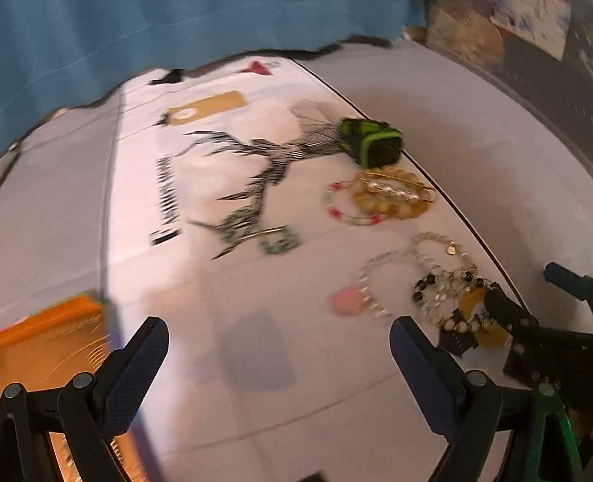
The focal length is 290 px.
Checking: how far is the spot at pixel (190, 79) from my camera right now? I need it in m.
0.425
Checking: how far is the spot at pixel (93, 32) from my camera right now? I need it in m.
0.292
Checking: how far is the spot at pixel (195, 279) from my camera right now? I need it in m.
0.207
